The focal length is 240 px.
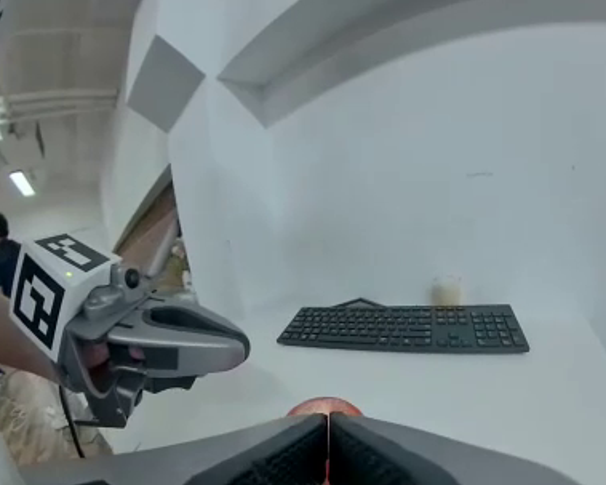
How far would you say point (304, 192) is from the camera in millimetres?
742

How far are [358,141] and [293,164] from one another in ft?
0.77

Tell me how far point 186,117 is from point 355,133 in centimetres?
63.5

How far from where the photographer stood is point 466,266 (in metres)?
0.45

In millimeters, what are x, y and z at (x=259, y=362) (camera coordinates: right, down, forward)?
(-83, 216, 405)

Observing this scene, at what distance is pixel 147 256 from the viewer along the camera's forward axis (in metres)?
2.68

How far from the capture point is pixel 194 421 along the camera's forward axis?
0.883 feet

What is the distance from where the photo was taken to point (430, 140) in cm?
47.0

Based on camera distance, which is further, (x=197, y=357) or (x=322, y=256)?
(x=322, y=256)

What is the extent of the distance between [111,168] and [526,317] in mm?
4381

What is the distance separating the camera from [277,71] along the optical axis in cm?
74.2

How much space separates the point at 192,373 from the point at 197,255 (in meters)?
0.88

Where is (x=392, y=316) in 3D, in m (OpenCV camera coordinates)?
(0.172, 0.137, 0.429)

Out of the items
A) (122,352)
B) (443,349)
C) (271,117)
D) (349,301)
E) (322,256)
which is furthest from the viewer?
(271,117)

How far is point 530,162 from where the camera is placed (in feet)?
1.12

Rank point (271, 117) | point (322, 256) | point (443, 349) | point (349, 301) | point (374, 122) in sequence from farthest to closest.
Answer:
point (271, 117), point (322, 256), point (349, 301), point (374, 122), point (443, 349)

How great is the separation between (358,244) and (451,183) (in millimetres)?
271

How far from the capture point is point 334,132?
2.093ft

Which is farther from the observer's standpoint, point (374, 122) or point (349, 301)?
point (349, 301)

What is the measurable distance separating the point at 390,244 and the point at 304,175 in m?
0.33

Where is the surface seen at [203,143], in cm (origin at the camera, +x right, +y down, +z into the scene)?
(-31.3, -32.1, 75.1)

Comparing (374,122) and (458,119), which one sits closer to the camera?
(458,119)

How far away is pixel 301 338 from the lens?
1.434 ft
